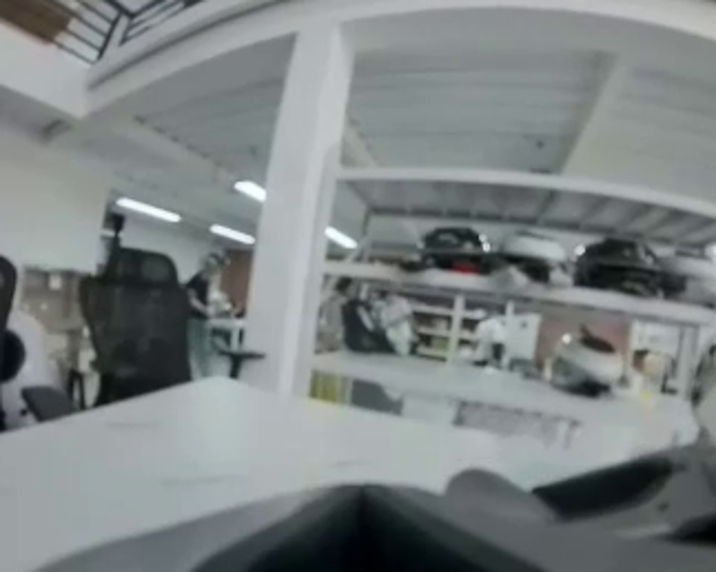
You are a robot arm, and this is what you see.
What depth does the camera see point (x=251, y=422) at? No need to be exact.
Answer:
approx. 56 cm
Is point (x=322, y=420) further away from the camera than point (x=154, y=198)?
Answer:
nope
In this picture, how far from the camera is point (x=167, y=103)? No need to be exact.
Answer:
approx. 221 cm
